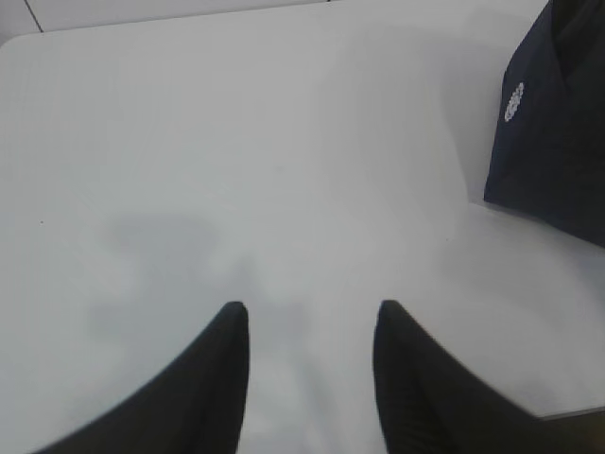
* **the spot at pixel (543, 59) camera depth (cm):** 37.2
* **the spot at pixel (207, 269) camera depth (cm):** 39.9
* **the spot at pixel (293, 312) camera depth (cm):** 37.3
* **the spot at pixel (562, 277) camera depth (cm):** 38.3
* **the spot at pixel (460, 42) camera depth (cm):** 57.9
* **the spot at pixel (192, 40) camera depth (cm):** 60.4
